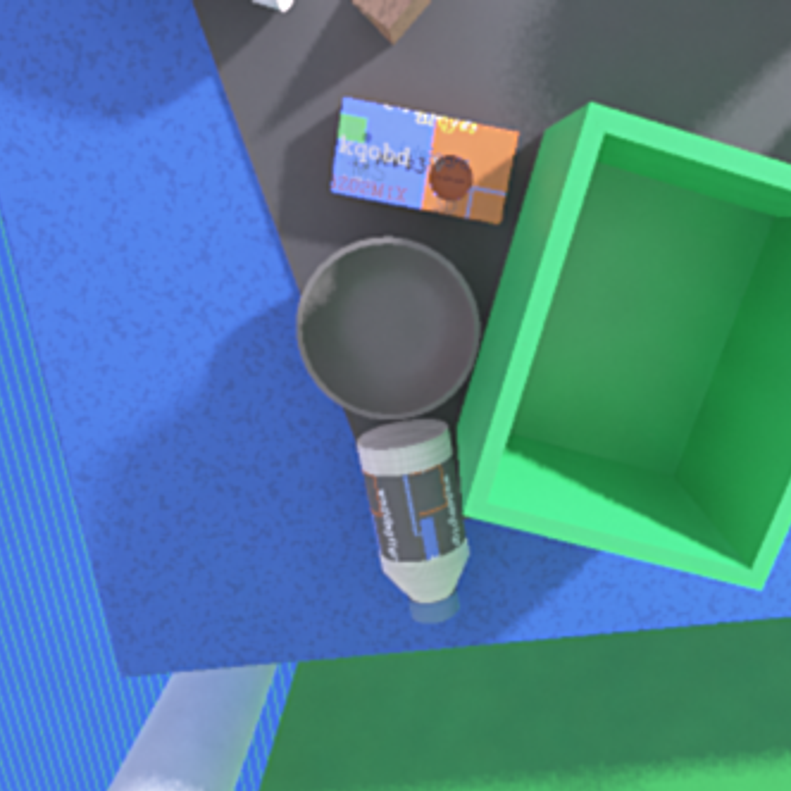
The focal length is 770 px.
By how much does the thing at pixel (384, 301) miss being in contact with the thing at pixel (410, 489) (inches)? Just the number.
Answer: 0.4
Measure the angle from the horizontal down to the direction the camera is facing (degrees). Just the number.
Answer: 75
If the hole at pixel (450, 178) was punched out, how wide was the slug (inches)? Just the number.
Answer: 0.9
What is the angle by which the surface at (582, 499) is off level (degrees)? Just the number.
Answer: 90
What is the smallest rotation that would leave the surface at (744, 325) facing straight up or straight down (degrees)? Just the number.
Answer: 89
